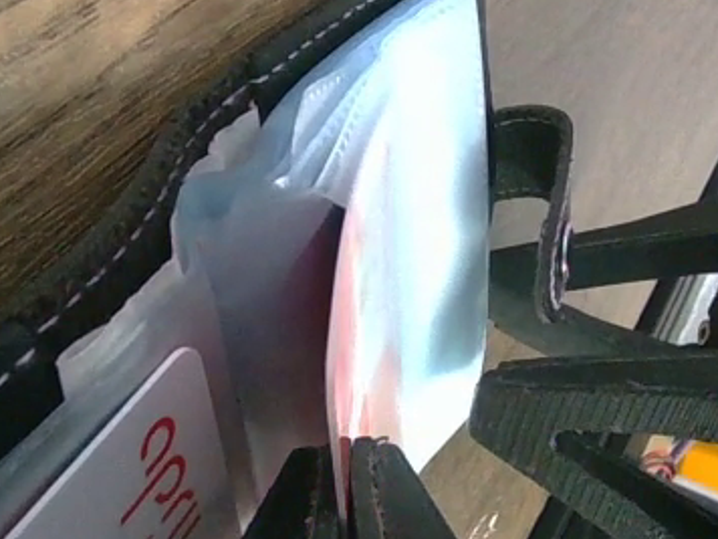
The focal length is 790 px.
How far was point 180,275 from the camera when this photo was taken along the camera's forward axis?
8.8 cm

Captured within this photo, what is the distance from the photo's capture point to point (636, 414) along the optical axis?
13.2 centimetres

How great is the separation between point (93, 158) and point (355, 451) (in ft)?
0.137

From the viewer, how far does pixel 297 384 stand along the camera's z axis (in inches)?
4.42

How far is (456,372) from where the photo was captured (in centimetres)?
16.0

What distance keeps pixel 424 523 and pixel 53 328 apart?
3.9 centimetres

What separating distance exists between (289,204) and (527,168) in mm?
72

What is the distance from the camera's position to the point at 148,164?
8.3cm

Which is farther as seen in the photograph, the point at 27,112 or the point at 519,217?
the point at 519,217

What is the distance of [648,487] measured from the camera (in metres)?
0.148

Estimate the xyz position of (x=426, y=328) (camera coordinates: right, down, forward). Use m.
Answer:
(0.012, 0.010, 0.142)

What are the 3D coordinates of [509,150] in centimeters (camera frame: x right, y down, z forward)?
(2.9, -2.3, 15.3)

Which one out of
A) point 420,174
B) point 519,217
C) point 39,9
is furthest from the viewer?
point 519,217

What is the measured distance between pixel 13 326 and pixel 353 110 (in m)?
0.049

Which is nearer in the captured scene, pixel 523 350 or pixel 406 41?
pixel 406 41

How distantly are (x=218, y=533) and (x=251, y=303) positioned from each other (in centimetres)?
3.1

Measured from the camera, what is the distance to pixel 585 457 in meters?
0.145

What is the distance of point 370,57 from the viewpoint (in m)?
0.102

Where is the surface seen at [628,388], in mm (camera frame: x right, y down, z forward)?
(44, 19, 131)

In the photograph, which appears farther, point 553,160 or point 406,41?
point 553,160

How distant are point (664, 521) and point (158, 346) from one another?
10.2 cm

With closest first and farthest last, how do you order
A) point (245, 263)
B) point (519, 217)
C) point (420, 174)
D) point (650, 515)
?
point (245, 263) < point (420, 174) < point (650, 515) < point (519, 217)

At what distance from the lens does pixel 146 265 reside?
0.271ft
